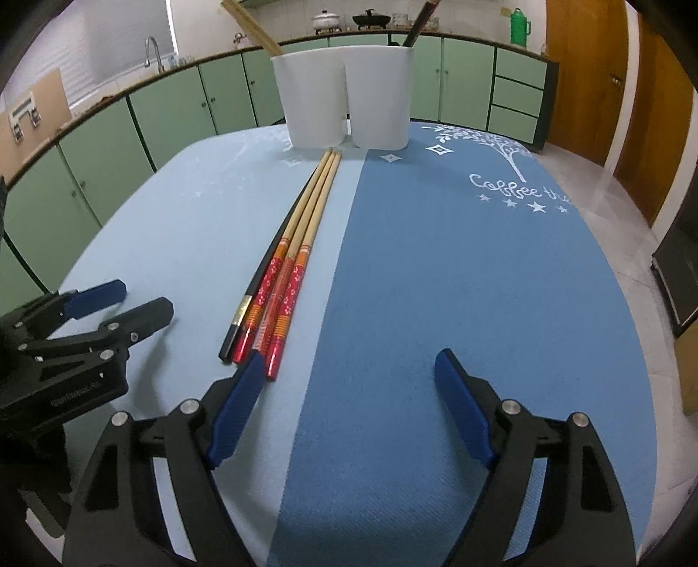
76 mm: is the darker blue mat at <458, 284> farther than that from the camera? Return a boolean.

True

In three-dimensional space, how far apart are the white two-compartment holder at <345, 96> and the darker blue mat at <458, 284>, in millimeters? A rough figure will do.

Approximately 230 mm

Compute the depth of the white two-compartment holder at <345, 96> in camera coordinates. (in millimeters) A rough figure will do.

Approximately 235 mm

